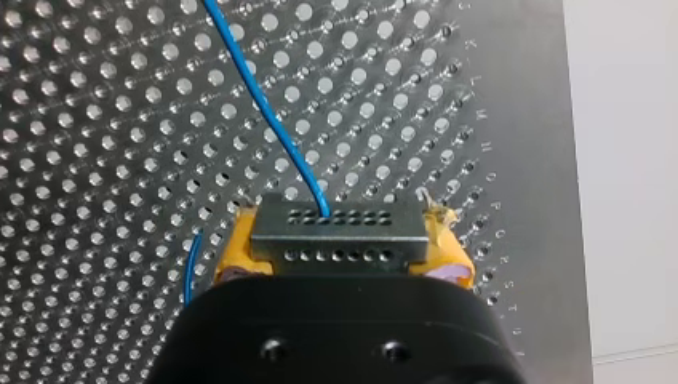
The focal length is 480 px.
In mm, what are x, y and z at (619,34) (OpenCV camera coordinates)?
(272, -167, 472)

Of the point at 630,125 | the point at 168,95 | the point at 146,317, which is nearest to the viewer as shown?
the point at 168,95

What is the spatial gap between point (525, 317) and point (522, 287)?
0.095 ft

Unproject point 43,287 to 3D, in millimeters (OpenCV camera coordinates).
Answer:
(-216, 59, 351)

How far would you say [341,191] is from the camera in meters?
0.337

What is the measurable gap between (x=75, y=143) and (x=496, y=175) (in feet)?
0.896

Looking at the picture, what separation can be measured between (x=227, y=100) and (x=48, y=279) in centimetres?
19.2

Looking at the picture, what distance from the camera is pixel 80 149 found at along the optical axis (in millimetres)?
307

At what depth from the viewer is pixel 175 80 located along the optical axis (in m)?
0.288

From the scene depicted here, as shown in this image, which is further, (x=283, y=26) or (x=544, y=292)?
(x=544, y=292)

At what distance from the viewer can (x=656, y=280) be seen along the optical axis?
62.1 cm

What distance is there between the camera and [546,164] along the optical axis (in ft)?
1.053

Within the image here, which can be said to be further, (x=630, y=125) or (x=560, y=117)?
(x=630, y=125)

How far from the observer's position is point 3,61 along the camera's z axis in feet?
0.934

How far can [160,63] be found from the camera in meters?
0.285

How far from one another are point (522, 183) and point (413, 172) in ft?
0.242

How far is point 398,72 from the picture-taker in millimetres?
301

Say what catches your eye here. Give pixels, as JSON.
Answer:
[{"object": "grey connector", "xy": [336, 232]}, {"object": "blue cable", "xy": [267, 112]}]
